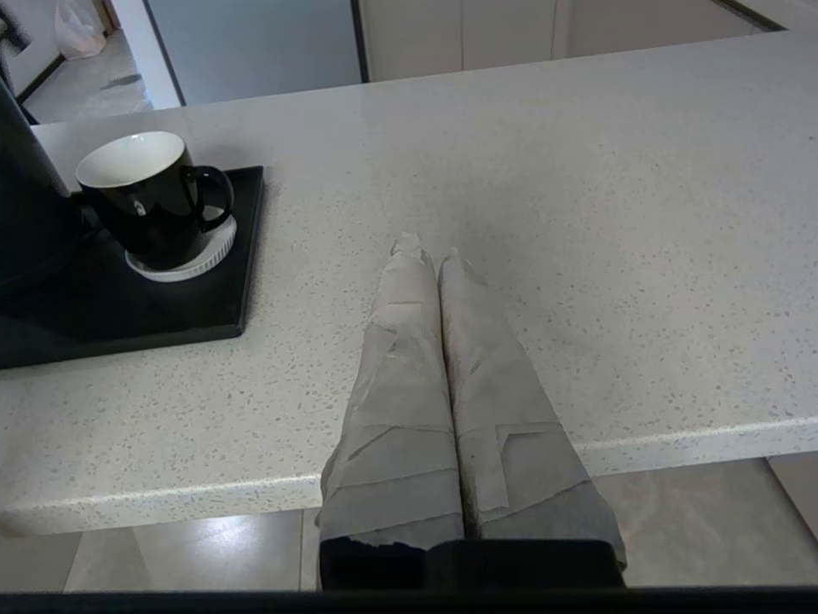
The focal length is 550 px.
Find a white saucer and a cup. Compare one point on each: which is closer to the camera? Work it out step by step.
White saucer: pixel (221, 235), depth ≈ 46.2 cm
Cup: pixel (160, 190), depth ≈ 41.5 cm
Compare the depths: 41.5 < 46.2
Closer: cup
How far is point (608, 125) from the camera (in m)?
0.545
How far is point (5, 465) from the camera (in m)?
0.334
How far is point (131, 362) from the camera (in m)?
0.382
